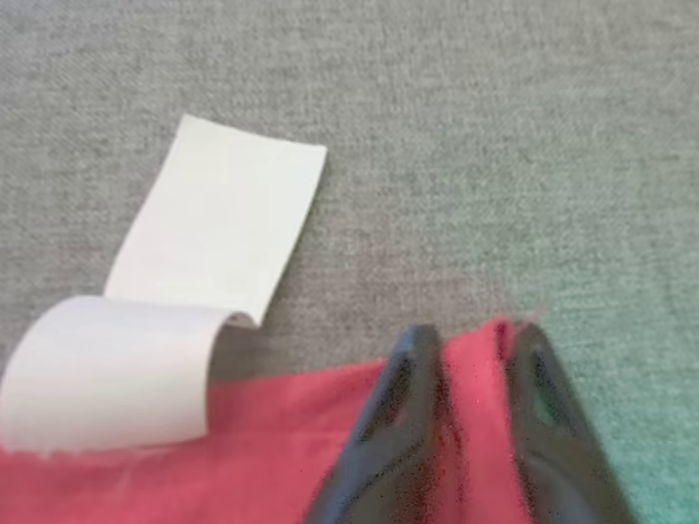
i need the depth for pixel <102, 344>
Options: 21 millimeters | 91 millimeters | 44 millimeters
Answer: 91 millimeters
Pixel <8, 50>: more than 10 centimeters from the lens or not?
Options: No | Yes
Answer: Yes
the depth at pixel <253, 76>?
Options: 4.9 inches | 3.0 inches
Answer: 4.9 inches
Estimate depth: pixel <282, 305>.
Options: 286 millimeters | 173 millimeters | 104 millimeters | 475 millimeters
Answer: 104 millimeters
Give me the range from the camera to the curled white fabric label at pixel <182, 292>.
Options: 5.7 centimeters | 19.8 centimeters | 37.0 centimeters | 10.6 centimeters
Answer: 10.6 centimeters
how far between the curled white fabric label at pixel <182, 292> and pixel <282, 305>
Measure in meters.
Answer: 0.015 meters
